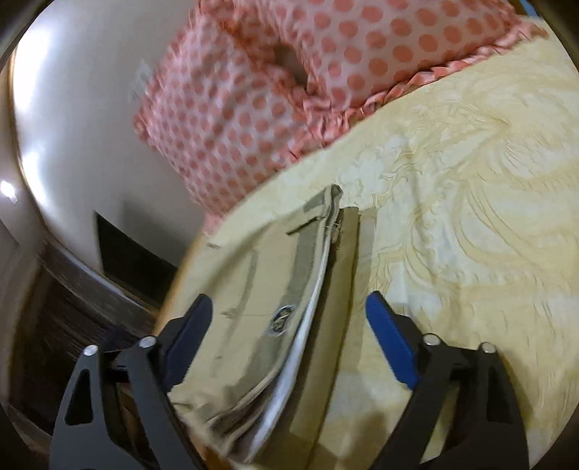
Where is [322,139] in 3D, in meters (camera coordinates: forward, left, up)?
(0.323, -0.052, 0.149)

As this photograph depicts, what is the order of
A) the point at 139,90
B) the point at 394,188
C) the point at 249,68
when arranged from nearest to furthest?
the point at 394,188 < the point at 249,68 < the point at 139,90

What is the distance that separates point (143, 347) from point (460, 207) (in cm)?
17.5

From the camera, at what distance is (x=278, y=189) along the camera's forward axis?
373mm

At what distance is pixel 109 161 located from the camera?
28.68 inches

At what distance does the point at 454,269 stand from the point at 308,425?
11.2cm

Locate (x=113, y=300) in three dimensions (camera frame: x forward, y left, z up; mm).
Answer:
(2195, 2336, -859)

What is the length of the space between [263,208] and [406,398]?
0.342m

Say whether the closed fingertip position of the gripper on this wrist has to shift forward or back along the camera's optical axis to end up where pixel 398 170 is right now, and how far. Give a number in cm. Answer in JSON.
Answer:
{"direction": "forward", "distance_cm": 3.7}

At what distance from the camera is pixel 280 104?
364 millimetres

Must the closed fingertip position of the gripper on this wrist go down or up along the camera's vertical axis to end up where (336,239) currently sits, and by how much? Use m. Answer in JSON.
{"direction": "up", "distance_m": 0.034}

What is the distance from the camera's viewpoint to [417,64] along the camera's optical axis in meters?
0.199

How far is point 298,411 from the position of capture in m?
0.087

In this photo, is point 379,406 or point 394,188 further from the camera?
point 394,188

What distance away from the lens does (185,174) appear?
548 millimetres

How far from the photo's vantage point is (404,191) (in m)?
0.150

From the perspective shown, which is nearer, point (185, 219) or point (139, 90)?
point (139, 90)

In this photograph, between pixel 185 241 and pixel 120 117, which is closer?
pixel 120 117

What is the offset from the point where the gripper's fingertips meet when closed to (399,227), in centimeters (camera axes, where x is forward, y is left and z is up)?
(0.9, -7.3, 4.2)

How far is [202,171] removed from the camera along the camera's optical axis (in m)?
0.506

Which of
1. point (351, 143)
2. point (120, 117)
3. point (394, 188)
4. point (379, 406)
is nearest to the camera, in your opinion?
point (379, 406)

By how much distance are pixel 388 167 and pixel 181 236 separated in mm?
1064

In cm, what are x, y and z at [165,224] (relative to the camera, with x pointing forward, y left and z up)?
(99.0, 61.6, 5.5)

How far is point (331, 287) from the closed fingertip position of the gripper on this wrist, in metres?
0.025

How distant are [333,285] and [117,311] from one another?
10.563 feet

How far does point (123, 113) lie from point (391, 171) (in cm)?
86.3

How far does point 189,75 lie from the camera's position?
14.23 inches
